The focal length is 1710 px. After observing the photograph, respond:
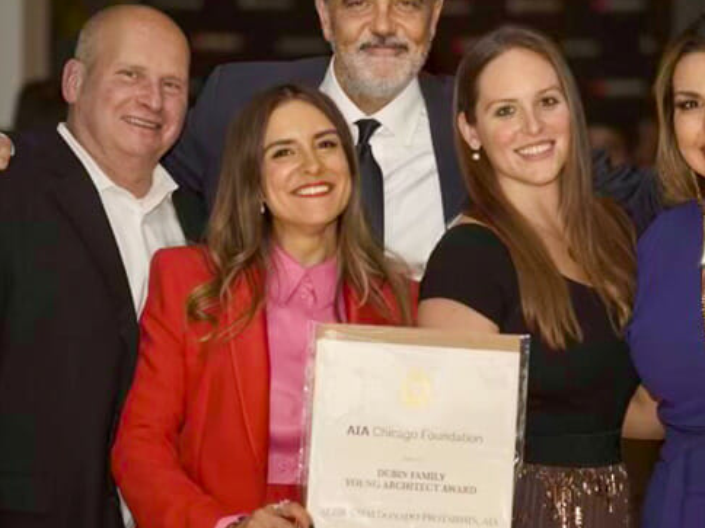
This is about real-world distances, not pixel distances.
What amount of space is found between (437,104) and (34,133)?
91cm

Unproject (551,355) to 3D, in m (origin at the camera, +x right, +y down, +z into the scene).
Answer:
(0.35, 0.16, 3.01)

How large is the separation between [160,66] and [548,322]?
0.99 m

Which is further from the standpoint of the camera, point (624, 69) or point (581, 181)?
point (624, 69)

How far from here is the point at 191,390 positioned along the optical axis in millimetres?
3001

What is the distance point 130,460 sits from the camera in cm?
296

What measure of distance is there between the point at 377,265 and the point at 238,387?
1.18 ft

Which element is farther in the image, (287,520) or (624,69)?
(624,69)

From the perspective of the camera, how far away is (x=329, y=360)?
274cm

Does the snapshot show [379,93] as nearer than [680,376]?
No

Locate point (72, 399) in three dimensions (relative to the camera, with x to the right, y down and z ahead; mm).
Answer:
(-503, 244, 3114)

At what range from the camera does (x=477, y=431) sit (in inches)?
108

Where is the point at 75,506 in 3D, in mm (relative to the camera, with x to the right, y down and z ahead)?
(-496, 436, 3104)

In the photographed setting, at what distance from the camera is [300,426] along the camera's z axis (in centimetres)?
297

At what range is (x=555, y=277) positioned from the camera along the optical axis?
121 inches

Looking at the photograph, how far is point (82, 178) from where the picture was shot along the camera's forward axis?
130 inches

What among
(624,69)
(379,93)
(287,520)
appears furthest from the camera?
(624,69)

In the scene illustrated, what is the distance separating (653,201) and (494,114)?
1.48 ft

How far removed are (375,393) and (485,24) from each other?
7616mm

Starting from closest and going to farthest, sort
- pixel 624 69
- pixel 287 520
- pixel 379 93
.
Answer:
pixel 287 520 < pixel 379 93 < pixel 624 69

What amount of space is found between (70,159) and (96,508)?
690 millimetres

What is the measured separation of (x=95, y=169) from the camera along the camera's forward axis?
133 inches

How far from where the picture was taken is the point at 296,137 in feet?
10.1
